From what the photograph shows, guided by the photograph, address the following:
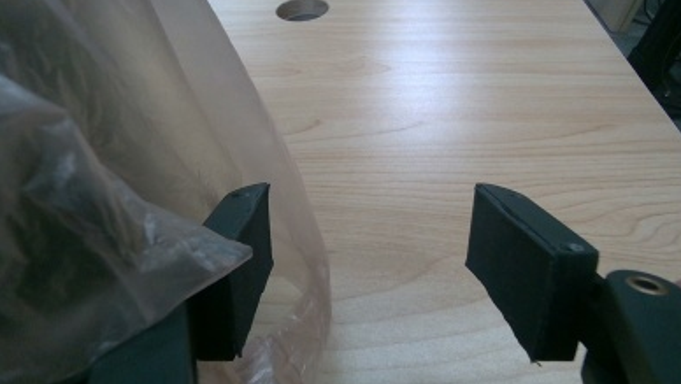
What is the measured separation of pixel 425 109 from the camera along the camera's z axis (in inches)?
9.88

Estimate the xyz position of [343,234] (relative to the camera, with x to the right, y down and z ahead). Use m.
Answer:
(0.001, 0.021, 0.194)

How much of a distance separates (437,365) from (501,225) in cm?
9.1

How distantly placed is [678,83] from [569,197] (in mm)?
1492

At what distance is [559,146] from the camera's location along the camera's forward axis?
0.222 metres

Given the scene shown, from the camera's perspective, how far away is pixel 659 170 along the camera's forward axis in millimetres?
206

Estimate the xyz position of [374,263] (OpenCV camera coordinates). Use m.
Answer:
(0.016, 0.034, 0.182)

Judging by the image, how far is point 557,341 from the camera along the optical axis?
0.242ft

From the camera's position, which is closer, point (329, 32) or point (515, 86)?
point (515, 86)

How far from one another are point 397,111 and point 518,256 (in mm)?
185

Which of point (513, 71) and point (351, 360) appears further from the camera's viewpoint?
point (513, 71)

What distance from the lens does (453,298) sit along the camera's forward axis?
0.553 feet

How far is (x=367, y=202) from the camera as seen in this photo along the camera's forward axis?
0.672 ft

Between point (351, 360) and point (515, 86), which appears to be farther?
point (515, 86)

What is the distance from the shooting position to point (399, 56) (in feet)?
0.962

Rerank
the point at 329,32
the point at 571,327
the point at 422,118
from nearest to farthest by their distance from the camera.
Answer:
1. the point at 571,327
2. the point at 422,118
3. the point at 329,32

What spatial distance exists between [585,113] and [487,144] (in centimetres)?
7.2

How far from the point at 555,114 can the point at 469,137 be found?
0.060 metres

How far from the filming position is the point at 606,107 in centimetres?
24.0

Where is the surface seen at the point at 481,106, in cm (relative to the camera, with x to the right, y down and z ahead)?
(9.2, -5.6, 24.9)

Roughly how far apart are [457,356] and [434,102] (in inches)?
6.40

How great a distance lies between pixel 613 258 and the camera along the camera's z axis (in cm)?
17.6

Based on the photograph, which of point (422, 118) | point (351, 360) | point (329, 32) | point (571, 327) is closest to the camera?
point (571, 327)
